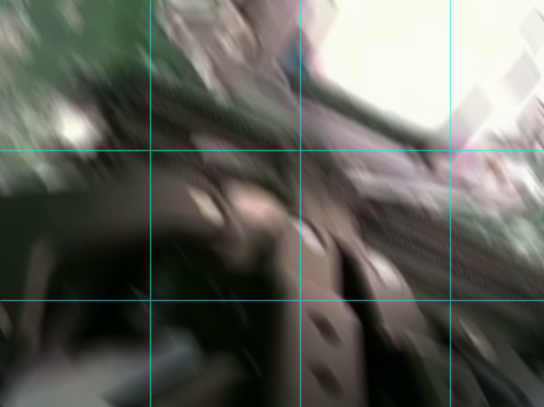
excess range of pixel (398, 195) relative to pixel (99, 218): 8.4 cm.
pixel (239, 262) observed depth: 11.3 cm.
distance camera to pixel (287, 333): 8.6 cm.
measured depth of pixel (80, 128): 16.2 cm.
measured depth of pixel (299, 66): 15.6 cm.
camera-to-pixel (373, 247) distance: 18.7 cm.
